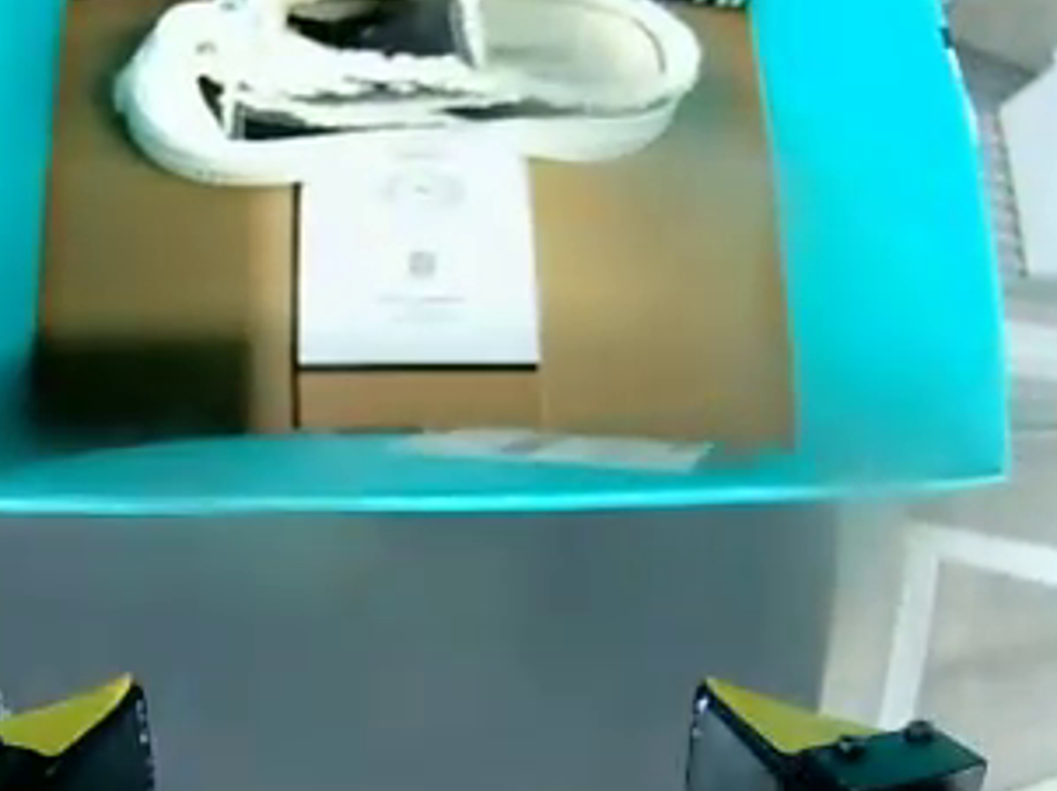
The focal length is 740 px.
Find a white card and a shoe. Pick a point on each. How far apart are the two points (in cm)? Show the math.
White card: pixel (411, 229), depth ≈ 34.8 cm
Shoe: pixel (418, 26), depth ≈ 28.0 cm
Offset in the image plane ≈ 7.4 cm
Depth offset = 34.8 - 28.0 = 6.8 cm
Distance = √(offset in the image plane² + depth offset²) = √(7.4² + 6.8²) = 10.0 cm
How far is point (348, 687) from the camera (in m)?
0.352
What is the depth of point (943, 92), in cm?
20.4
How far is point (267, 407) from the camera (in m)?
0.348
